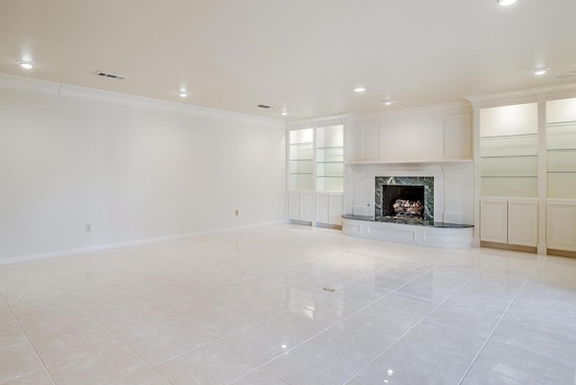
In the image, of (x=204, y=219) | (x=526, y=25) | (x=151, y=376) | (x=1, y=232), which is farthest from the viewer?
(x=204, y=219)

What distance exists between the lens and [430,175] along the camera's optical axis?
6.52 meters

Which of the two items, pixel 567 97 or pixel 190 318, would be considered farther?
pixel 567 97

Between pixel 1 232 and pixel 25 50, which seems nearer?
pixel 25 50

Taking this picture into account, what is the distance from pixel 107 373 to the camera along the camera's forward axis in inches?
82.2

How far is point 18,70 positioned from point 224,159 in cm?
369

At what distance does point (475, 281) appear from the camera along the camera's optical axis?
406 cm

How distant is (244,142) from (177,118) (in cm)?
165

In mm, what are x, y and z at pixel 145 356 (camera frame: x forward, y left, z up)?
(2295, 944, -1079)

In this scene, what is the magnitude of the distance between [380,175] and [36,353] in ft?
20.1

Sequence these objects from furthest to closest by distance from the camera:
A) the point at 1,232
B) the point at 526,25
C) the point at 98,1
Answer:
the point at 1,232
the point at 526,25
the point at 98,1

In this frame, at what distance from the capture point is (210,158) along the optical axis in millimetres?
6759

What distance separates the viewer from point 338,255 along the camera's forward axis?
17.2 ft

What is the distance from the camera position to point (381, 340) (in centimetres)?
260

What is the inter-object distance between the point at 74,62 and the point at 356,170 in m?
5.39

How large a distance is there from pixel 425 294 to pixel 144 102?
5.04m

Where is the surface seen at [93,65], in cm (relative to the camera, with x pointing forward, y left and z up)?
(390, 229, 150)

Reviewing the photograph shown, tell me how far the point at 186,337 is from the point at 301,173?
20.3 feet

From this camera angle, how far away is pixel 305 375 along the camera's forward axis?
6.99 feet

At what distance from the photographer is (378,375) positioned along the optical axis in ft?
7.07

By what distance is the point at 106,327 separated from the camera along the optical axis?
8.84ft

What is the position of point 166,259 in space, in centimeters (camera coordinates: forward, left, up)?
(476, 169, -93)

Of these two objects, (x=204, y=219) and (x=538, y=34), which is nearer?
(x=538, y=34)
